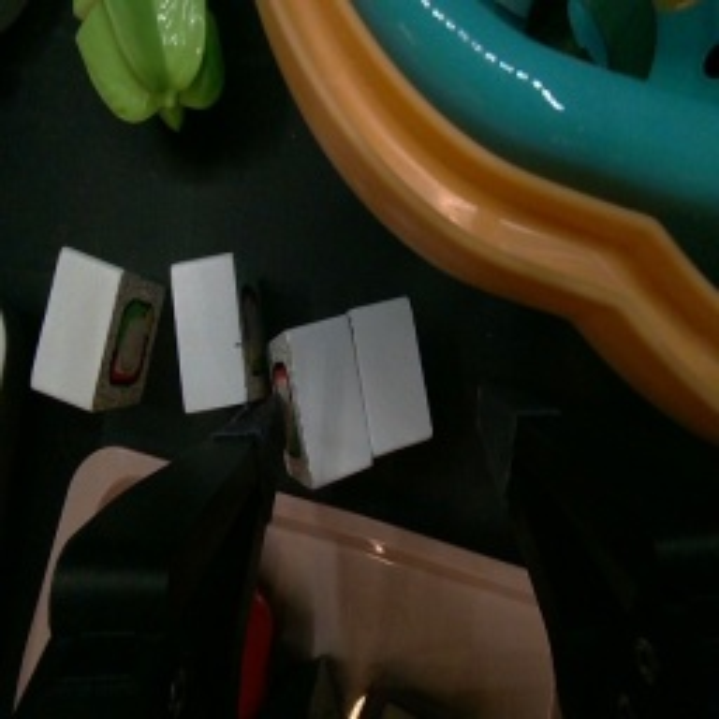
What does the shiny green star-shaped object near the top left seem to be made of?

Plastic, most likely

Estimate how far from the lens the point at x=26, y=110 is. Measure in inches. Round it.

8

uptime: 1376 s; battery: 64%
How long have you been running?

I have been running for 1376 seconds.

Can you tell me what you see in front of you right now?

I see several white blocks on a dark surface between my gripper's black fingers, with a pink tray below, a teal container with an orange rim at the upper right, and a shiny green object at the upper left.

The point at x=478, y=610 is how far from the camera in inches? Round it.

7

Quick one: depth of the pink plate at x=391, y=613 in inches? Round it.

7

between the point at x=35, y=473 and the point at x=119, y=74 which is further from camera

point at x=35, y=473

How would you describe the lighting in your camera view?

Dim, with a few bright reflections

